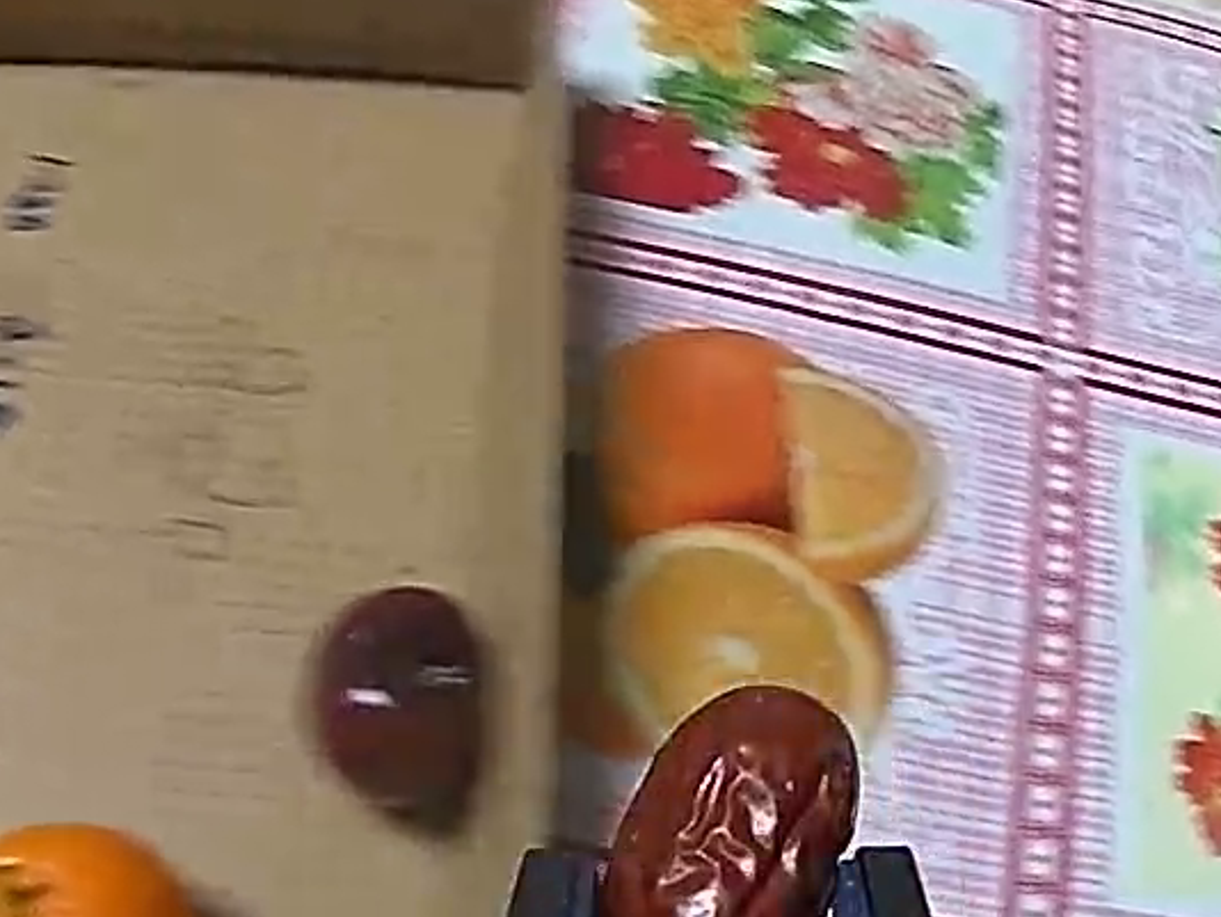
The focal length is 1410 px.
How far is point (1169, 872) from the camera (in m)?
0.209
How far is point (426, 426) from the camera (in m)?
0.234
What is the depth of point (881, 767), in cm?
21.4
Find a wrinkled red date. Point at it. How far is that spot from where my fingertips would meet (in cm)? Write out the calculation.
Where the fingertips would meet: at (708, 895), depth: about 13.1 cm
Wrinkled red date: at (730, 888), depth: about 11.2 cm
Forward = object depth - fingertip depth = 11.2 - 13.1 = -1.9 cm
Right of the fingertips: about 0.2 cm
Down from the fingertips: about -0.6 cm
Distance = sqrt(forward^2 + right^2 + down^2) = sqrt((-1.9)^2 + 0.2^2 + (-0.6)^2) = 2.0 cm
